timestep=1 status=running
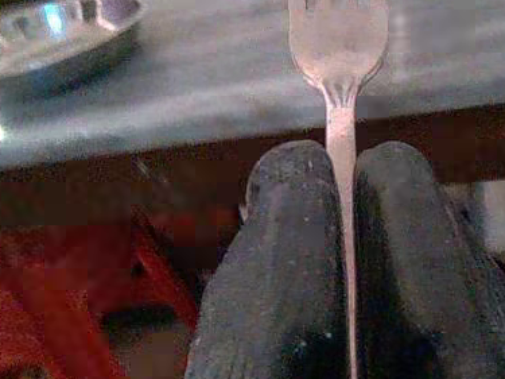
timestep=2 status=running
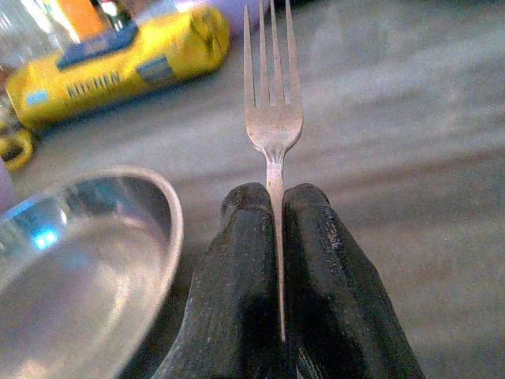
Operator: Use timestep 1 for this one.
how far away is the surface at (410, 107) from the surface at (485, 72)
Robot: About 4 cm
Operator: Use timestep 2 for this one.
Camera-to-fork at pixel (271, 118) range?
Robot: About 13 cm
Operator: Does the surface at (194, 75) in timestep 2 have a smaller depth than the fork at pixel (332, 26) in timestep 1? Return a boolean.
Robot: False
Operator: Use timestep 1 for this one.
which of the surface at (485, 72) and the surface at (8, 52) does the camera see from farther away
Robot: The surface at (8, 52)
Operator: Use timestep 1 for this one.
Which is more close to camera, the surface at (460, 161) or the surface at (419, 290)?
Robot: The surface at (419, 290)
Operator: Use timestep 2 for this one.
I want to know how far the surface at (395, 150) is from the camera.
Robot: About 17 cm
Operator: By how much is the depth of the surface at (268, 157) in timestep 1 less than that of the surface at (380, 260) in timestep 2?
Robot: 3 cm
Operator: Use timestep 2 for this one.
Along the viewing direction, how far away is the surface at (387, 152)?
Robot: About 17 cm
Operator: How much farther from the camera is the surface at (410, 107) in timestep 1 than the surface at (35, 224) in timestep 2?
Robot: 8 cm
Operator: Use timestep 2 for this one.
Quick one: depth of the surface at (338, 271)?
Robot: About 6 cm
